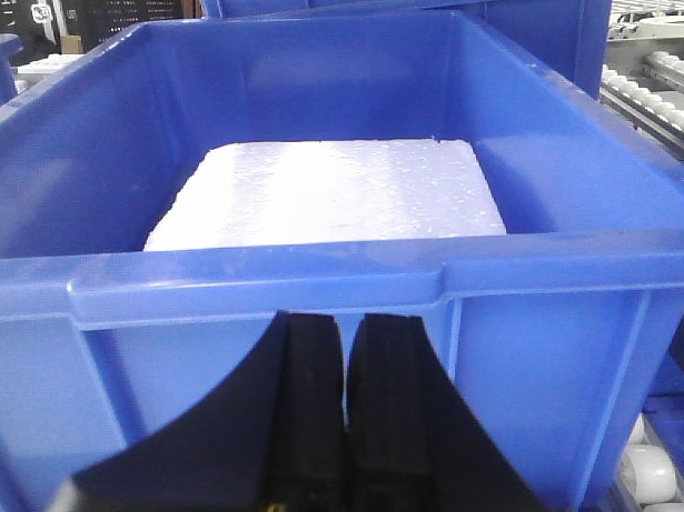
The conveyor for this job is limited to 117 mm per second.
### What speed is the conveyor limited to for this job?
The conveyor is limited to 117 mm per second.

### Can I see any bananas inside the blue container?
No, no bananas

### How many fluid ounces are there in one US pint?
16 fluid ounces

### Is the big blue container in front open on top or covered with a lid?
It is open on top, with no lid on it.

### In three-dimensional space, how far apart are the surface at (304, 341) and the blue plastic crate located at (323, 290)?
7.0 centimeters

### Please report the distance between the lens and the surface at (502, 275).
18.4 centimeters

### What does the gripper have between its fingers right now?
Nothing

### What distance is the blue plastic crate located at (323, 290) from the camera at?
17.5 centimeters

